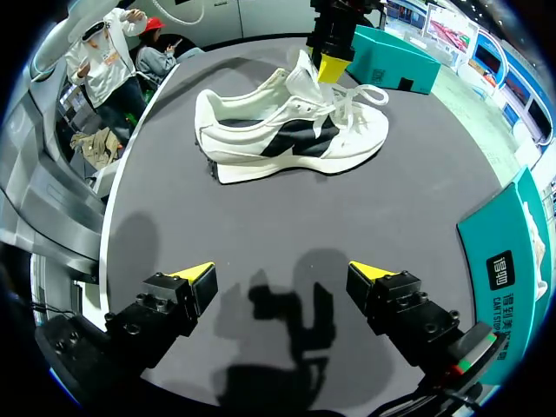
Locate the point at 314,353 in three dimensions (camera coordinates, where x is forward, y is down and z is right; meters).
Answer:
(0.152, 0.172, 0.036)

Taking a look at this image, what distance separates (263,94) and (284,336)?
0.300m

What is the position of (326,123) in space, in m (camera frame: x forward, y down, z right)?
(0.214, -0.096, 0.055)

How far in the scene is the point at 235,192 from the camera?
253 mm

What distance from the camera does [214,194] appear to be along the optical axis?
25.4cm

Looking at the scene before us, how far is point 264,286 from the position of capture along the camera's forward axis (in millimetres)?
194

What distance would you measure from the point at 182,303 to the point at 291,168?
23.3 centimetres

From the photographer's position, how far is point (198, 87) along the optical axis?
432 millimetres

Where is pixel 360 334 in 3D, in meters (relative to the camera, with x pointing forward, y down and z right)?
(0.157, 0.157, 0.091)

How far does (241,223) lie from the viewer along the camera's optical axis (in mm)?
232

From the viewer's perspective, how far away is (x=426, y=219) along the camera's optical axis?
0.711 feet

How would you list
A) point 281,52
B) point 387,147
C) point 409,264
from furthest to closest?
point 281,52 > point 387,147 > point 409,264

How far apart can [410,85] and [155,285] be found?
665mm

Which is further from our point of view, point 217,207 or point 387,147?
point 387,147

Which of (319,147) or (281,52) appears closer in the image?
(319,147)

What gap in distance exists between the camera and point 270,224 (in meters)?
0.229

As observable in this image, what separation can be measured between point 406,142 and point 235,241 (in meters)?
0.348

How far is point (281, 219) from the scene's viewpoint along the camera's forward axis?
0.232 meters

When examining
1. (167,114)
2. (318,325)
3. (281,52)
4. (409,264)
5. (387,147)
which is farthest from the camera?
(281,52)

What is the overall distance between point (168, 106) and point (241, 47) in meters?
0.512

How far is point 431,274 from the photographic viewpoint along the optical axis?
0.585ft

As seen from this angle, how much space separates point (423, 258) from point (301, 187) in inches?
8.12

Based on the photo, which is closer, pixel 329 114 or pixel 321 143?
pixel 329 114
